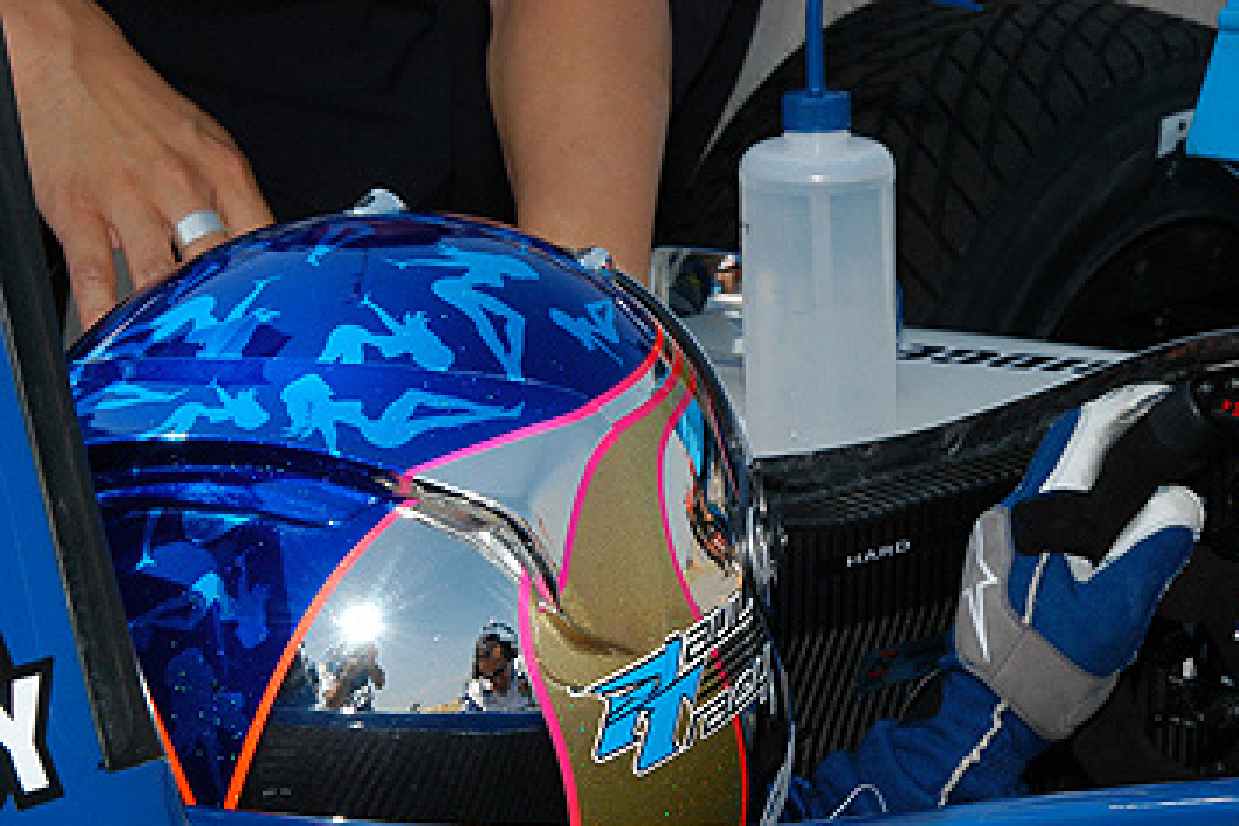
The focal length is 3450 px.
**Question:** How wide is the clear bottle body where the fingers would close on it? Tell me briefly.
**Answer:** Approximately 0.08 meters.

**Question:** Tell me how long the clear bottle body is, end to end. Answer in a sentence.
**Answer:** I'd guess 0.18 meters.

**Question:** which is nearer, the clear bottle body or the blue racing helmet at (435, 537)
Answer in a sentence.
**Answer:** That would be the blue racing helmet.

